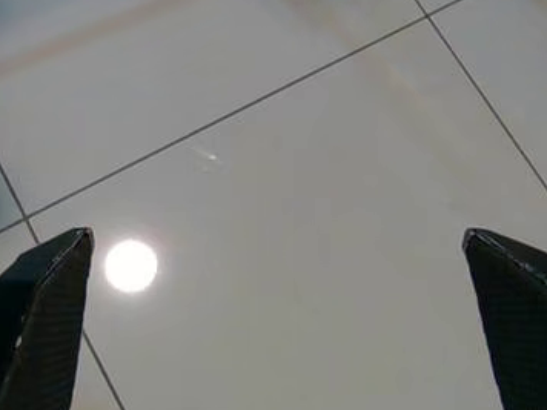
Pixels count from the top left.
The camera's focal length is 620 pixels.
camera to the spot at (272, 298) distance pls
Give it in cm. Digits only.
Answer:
75.8
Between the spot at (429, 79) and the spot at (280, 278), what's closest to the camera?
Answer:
spot at (280, 278)
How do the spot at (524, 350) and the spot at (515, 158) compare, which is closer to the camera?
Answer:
spot at (524, 350)
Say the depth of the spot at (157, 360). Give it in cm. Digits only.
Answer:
70.8
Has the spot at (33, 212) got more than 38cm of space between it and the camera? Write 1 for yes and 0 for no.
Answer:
1
